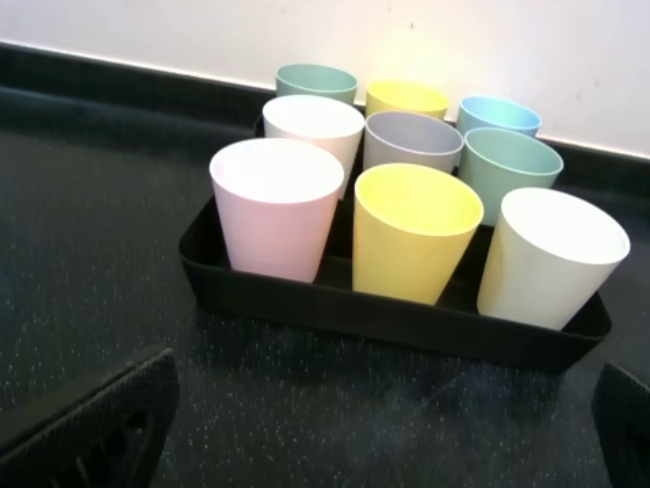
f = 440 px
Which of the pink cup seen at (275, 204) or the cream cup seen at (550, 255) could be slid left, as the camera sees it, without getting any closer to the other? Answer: The pink cup
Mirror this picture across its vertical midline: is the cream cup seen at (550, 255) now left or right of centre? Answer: Left
